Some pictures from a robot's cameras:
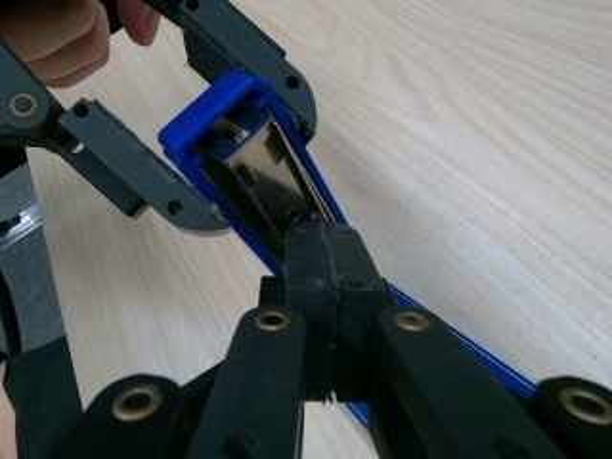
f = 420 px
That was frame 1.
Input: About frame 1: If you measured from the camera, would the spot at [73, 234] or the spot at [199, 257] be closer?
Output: the spot at [199, 257]
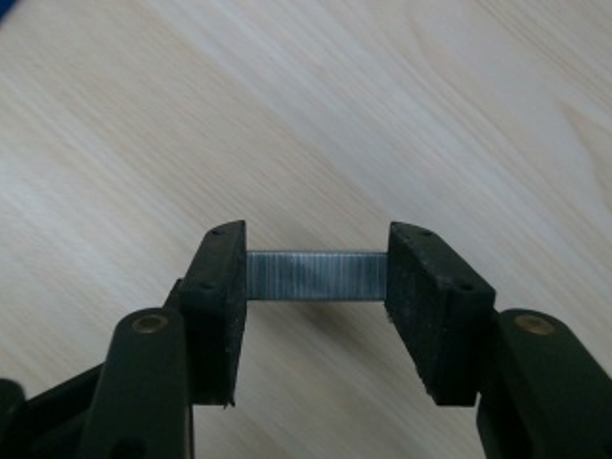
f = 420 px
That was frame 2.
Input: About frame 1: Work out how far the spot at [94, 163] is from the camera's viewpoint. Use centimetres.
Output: roughly 9.1 centimetres
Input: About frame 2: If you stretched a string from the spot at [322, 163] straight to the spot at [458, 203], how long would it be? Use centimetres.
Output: roughly 4.7 centimetres
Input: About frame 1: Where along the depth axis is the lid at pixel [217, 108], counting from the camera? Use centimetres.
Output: roughly 9.3 centimetres
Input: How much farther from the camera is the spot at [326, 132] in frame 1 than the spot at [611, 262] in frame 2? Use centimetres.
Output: 10.7 centimetres
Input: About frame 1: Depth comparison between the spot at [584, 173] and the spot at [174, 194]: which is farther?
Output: the spot at [584, 173]
